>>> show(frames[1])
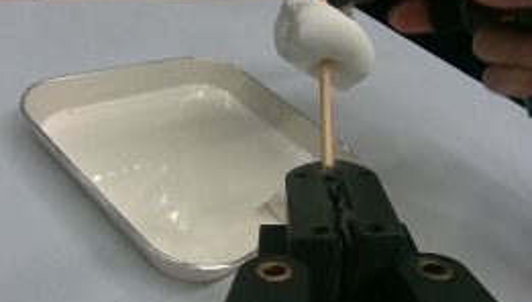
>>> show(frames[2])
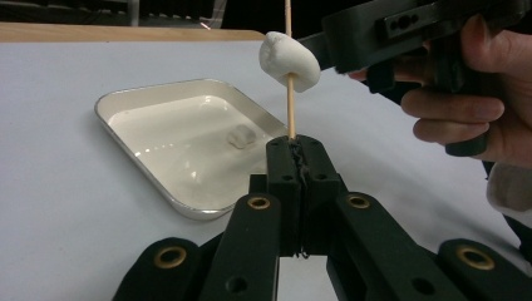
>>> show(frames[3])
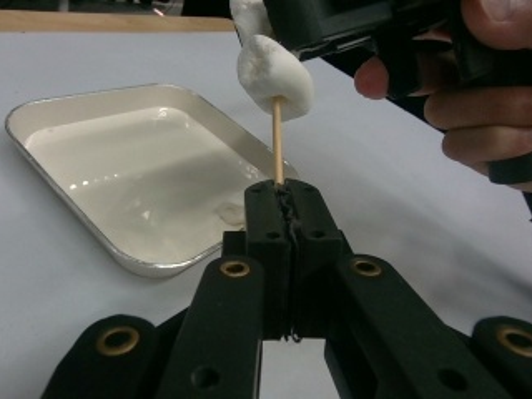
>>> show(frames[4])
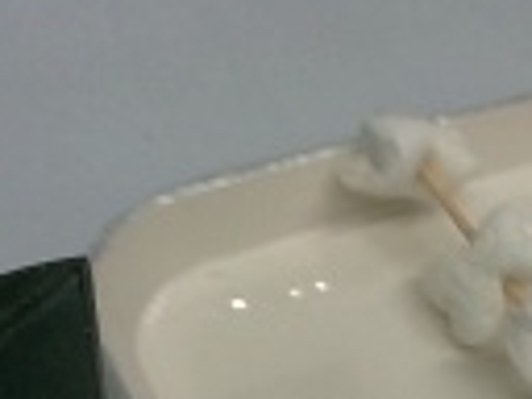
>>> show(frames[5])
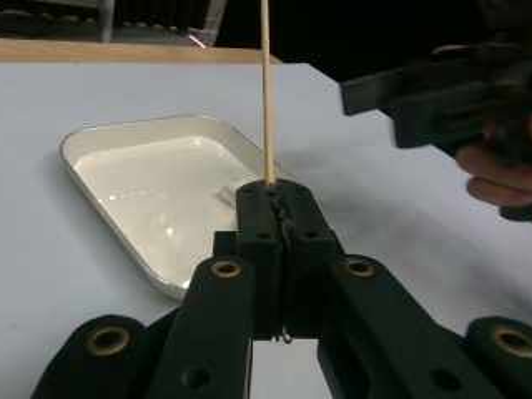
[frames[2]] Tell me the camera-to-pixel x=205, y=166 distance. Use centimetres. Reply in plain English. Pixel x=205, y=166 sits about 22.9 cm away.
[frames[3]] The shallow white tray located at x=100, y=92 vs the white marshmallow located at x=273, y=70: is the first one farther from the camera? Yep.
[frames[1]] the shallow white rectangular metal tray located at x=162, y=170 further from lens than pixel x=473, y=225 Nope.
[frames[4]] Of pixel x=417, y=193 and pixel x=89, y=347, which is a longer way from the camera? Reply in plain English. That's pixel x=417, y=193.
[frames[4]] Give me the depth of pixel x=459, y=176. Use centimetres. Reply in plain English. Its depth is about 20.5 cm.
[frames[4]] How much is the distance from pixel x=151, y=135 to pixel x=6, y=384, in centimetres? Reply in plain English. About 17.0 cm apart.
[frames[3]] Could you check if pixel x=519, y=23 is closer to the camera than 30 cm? Yep.
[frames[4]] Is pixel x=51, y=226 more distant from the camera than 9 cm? Yep.
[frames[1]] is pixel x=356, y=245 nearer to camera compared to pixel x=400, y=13 Yep.
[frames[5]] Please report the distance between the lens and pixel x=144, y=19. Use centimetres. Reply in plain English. The depth is 214.0 cm.
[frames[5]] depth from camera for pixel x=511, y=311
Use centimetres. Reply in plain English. The camera is 30.1 cm from pixel x=511, y=311.
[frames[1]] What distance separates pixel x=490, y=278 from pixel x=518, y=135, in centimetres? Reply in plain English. Roughly 23.8 cm in a straight line.
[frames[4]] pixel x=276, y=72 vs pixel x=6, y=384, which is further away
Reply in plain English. Pixel x=276, y=72 is more distant.
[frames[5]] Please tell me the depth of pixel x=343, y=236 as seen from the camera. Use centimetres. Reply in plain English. 29.1 cm.
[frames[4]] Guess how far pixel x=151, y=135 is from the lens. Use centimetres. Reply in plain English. 24.5 cm, roughly.
